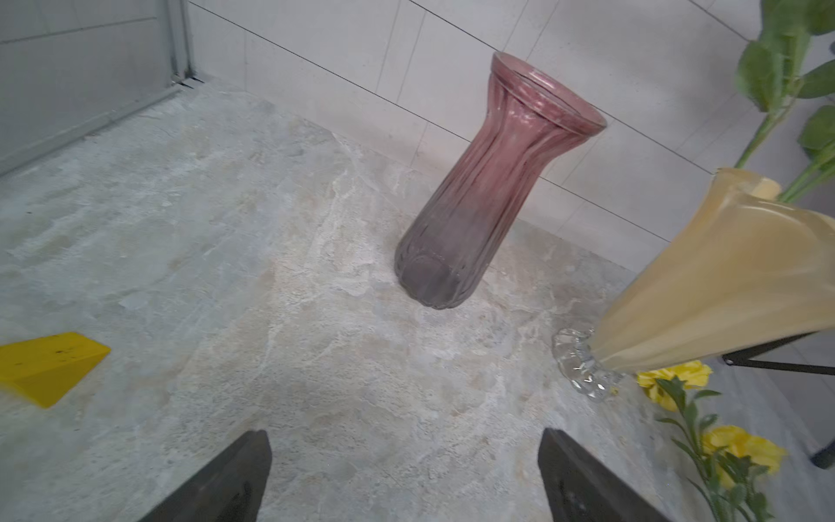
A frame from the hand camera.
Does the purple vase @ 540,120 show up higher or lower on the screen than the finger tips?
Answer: In the picture, the purple vase @ 540,120 appears higher than the finger tips.
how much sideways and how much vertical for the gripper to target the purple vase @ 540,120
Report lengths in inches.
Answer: Needs 3.5 inches right and 3.3 inches up to point at the purple vase @ 540,120.
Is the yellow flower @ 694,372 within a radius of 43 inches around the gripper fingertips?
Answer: Yes
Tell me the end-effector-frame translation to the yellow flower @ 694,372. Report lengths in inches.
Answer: In the gripper frame, the offset from the fingertips to the yellow flower @ 694,372 is 14.0 inches right, 7.1 inches down and 8.1 inches forward.
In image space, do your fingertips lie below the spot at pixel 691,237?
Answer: Yes.
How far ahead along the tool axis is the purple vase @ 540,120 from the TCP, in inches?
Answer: Still 6.1 inches.
